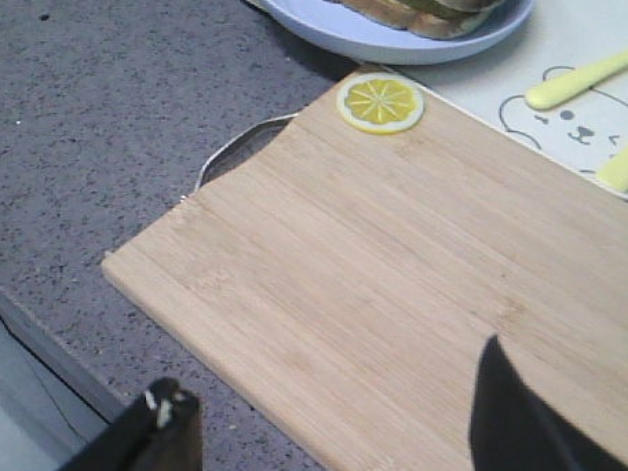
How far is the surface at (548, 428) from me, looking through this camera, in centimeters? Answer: ~8.9cm.
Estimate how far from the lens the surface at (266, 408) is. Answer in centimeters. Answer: ~32.8cm.
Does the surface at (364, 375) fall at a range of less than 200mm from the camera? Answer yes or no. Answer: No.
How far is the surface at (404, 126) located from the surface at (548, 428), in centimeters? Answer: ~36.5cm.
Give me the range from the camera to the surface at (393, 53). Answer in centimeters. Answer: ~45.8cm.
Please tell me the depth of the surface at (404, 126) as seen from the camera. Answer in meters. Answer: ~0.440m.
